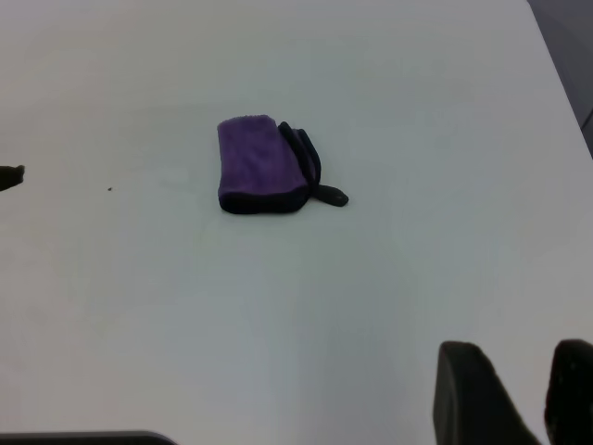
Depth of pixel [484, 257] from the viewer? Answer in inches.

21.7 inches

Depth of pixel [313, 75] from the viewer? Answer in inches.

27.0 inches

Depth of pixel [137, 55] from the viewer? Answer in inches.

27.5 inches

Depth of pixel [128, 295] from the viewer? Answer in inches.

20.6 inches

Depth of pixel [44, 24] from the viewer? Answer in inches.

28.6 inches

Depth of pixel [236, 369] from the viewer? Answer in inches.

19.2 inches

